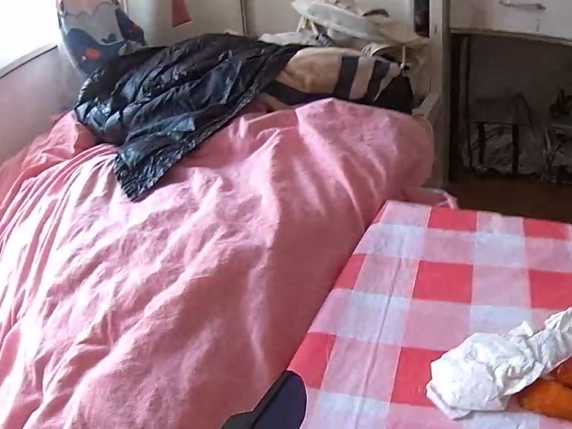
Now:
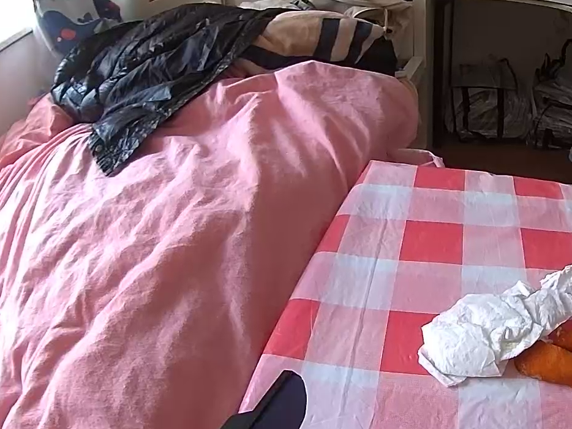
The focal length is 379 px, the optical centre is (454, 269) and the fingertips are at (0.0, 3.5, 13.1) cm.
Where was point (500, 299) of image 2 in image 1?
[504, 338]
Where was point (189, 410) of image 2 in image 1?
[209, 428]
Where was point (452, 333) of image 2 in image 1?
[458, 369]
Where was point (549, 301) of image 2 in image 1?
[551, 340]
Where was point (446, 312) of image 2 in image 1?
[454, 349]
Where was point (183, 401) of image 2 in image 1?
[204, 420]
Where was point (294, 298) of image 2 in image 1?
[312, 331]
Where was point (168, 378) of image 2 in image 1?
[190, 399]
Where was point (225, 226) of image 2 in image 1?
[248, 260]
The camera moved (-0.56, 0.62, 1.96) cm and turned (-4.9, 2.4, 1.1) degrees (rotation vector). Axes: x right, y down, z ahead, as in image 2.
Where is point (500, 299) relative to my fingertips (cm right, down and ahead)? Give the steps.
Same point in image 1: (504, 338)
Lens distortion: too large to triangulate
Depth ~ 27.3 cm
Right of the camera = (x - centre x) * depth / focal length = (500 - 454) * 27.3 / 379 = 3.3 cm
Down from the camera = (y - centre y) * depth / focal length = (299 - 269) * 27.3 / 379 = 2.2 cm
From the fingertips = (right, down, depth) - fingertips = (3.3, 2.2, 27.3) - (0.0, 3.5, 13.1) = (3.3, -1.3, 14.2) cm
Between the fingers? no
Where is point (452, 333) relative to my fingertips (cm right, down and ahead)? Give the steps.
Same point in image 1: (458, 369)
Lens distortion: small
With the camera's turn undone = (458, 369) rotated by (4.9, -2.4, -1.1) degrees = (444, 335)
Shift in x = 444 - 452 = -8 px, too small to triangulate
Depth ~ 25.7 cm
Right of the camera = (x - centre x) * depth / focal length = (452 - 454) * 25.7 / 379 = -0.1 cm
Down from the camera = (y - centre y) * depth / focal length = (333 - 269) * 25.7 / 379 = 4.3 cm
From the fingertips = (right, down, depth) - fingertips = (-0.1, 4.3, 25.7) - (0.0, 3.5, 13.1) = (-0.1, 0.8, 12.6) cm
Between the fingers? no
